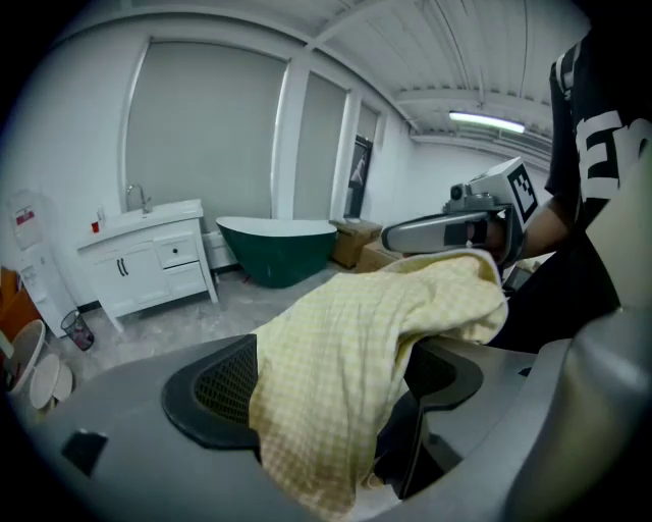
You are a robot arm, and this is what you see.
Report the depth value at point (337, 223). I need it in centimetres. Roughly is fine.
The depth is 221 centimetres.
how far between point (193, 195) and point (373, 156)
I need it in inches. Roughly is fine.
I'd say 113 inches.
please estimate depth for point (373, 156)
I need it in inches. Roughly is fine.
The camera is 100 inches from point (373, 156).
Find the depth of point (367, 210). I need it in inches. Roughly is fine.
Close to 115 inches.
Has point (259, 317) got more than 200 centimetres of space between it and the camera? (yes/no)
no
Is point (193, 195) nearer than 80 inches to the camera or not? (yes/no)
yes
